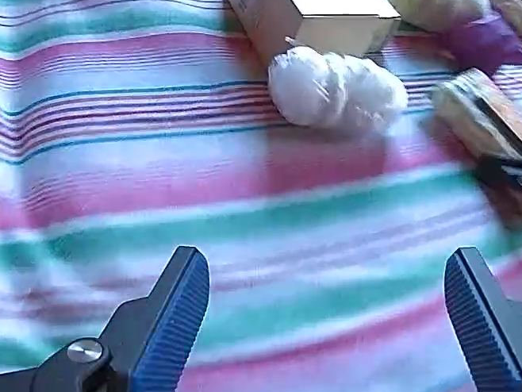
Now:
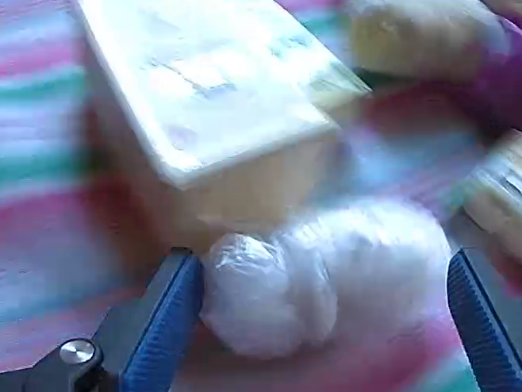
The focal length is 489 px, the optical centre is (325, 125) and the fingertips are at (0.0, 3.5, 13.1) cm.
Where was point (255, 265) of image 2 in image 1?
[304, 64]
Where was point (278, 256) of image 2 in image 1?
[320, 62]
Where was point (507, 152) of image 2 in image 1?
[465, 75]
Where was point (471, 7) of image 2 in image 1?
out of view
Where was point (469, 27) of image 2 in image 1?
[469, 4]
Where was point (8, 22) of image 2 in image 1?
out of view
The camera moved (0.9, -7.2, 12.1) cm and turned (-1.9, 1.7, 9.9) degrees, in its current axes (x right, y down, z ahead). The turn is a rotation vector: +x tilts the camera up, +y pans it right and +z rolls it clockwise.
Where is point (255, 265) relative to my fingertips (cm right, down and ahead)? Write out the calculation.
Match in image 1: (304, 64)
Lens distortion: small
Without the rotation = (304, 64) rotated by (1.9, -1.7, -9.9) degrees = (278, 53)
Shift in y = 53 - 265 = -212 px
Pixels from centre = 53 - 125 = -72 px
Depth = (focal length × move down - pixels from centre × move ahead) / shift = (489 × (-7.2) - (-72) × 12.1) / (-212) = (-3520.8 - (-871.2)) / (-212) = -2649.6 / (-212) = 12.5 cm
Right of the camera = (x - centre x) × depth / focal length = (255 - 325) × 12.5 / 489 = -1.8 cm
Down from the camera = (y - centre y) × depth / focal length = (265 - 125) × 12.5 / 489 = 3.6 cm
Offset = (right, down, depth) - fingertips = (-1.8, 3.6, 12.5) - (0.0, 3.5, 13.1) = (-1.8, 0.1, -0.6) cm
Would closing now pinch that exact spot? yes
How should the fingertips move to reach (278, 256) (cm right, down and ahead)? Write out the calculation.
Match in image 1: (320, 62)
Lens distortion: small
Without the rotation = (320, 62) rotated by (1.9, -1.7, -9.9) degrees = (293, 49)
Shift in y = 49 - 256 = -207 px
Pixels from centre = 49 - 125 = -76 px
Depth = (focal length × move down - pixels from centre × move ahead) / shift = (489 × (-7.2) - (-76) × 12.1) / (-207) = (-3520.8 - (-919.6)) / (-207) = -2601.2 / (-207) = 12.6 cm
Right of the camera = (x - centre x) × depth / focal length = (278 - 325) × 12.6 / 489 = -1.2 cm
Down from the camera = (y - centre y) × depth / focal length = (256 - 125) × 12.6 / 489 = 3.4 cm
Offset = (right, down, depth) - fingertips = (-1.2, 3.4, 12.6) - (0.0, 3.5, 13.1) = (-1.2, -0.1, -0.5) cm
Would closing now pinch that exact spot? yes
